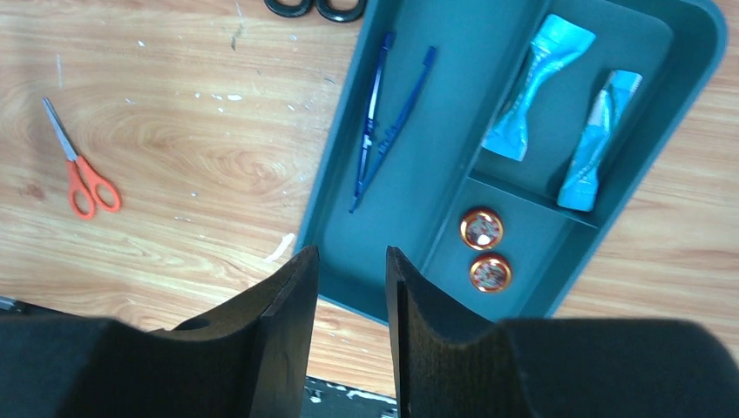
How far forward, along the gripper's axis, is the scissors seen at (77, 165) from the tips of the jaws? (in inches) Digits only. 4.8
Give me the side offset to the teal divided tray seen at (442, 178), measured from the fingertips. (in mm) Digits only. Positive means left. -52
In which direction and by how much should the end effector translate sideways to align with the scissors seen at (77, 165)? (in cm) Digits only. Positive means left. 21.0
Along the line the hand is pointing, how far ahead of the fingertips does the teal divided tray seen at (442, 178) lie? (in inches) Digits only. 3.1
